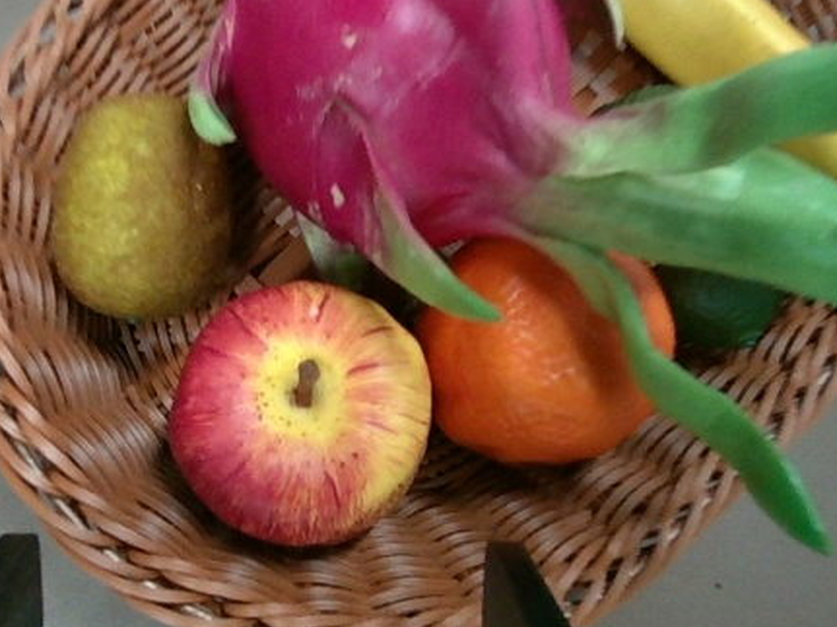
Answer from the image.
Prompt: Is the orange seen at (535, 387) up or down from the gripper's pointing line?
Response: Shift up.

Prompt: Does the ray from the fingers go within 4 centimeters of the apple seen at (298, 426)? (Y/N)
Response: Y

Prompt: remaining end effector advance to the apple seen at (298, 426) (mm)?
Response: 29 millimeters ahead.

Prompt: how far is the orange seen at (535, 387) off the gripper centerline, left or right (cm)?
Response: Maybe 6.8 centimeters right.

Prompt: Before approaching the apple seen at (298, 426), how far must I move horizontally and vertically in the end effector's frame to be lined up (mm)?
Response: You'd move 7 millimeters right and 28 millimeters up.

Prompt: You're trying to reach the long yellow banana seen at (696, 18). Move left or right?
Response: Right, that's it.

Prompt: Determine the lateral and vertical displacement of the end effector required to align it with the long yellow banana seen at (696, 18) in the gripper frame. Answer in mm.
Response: Shift 145 millimeters right and 152 millimeters up.

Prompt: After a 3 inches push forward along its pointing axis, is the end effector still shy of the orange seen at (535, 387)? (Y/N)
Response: N

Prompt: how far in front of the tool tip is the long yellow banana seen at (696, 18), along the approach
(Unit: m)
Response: About 0.111 meters.

